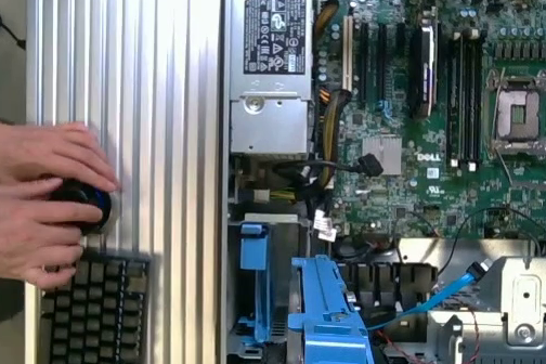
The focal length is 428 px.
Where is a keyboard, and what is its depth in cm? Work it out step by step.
Pixel: (88, 353)
Edge pixels: (50, 349), (140, 355)
Span in the image = √((140 - 50)² + (355 - 349)²) = 90 px
Actual span ≈ 10.7 cm
Depth = focal length · actual span / span in the image = 428 · 10.7 / 90 = 50.9 cm
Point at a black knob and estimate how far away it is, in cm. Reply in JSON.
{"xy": [88, 201], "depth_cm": 47.4}
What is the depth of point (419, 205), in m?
0.495
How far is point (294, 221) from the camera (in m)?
0.359
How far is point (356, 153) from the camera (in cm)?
49.6
